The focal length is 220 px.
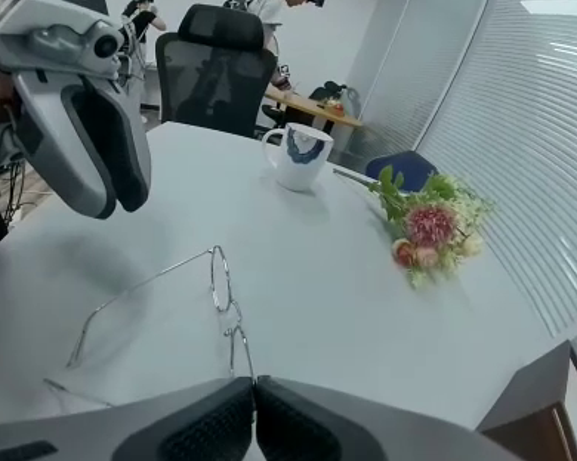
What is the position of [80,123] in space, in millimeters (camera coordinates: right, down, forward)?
(-116, -69, 94)

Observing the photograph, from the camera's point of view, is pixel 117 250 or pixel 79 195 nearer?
pixel 79 195

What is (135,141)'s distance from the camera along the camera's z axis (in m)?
0.14

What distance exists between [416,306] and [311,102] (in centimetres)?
193.9

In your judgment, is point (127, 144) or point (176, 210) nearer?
point (127, 144)

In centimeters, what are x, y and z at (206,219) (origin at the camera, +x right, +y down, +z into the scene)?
(-9.3, -1.4, 24.7)

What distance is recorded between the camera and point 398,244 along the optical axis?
0.31 m

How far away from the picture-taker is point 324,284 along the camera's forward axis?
0.23m

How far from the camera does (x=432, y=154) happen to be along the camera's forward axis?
1.01 metres

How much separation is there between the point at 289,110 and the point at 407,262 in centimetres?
178.6

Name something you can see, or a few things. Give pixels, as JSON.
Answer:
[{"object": "glasses", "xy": [218, 282]}]

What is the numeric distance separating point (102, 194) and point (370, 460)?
0.504 ft

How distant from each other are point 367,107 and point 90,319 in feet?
7.38

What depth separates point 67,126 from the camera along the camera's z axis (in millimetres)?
85

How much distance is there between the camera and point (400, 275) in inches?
11.40

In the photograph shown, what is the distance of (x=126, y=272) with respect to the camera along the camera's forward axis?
0.16 m

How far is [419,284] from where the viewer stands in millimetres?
287

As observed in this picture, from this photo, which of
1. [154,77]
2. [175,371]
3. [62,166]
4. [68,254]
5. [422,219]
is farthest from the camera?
[154,77]
